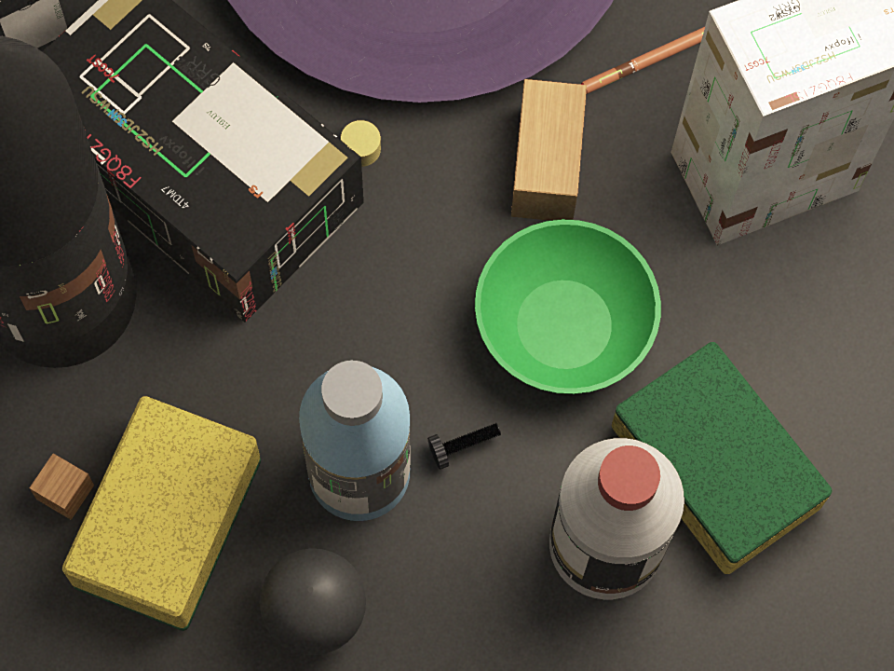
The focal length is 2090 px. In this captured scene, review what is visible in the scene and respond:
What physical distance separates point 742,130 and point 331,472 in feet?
0.92

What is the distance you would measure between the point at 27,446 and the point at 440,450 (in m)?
0.23

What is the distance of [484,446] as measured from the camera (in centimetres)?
117.6

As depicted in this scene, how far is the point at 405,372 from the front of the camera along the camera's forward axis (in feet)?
3.91

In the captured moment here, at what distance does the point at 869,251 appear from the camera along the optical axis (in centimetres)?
122.1

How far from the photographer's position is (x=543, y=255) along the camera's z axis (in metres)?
1.20

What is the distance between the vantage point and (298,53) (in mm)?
1237

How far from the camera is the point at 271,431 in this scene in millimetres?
1178

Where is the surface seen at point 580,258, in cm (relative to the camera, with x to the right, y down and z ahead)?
(7.7, -4.4, 120.2)

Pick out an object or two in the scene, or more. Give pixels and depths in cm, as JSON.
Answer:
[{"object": "sponge", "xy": [163, 513], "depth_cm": 112.0}, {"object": "bowl", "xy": [567, 307], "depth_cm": 120.2}]

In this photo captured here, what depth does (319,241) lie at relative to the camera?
120.9 cm

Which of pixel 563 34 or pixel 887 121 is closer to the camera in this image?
pixel 887 121

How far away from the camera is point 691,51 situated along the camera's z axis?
1.26 metres

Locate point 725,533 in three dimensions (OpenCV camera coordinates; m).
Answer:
(0.151, 0.107, 1.128)

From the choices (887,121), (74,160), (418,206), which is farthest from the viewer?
(418,206)

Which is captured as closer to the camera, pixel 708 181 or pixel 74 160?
pixel 74 160

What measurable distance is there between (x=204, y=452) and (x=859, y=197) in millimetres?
414

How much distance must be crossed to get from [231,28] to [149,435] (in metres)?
0.28
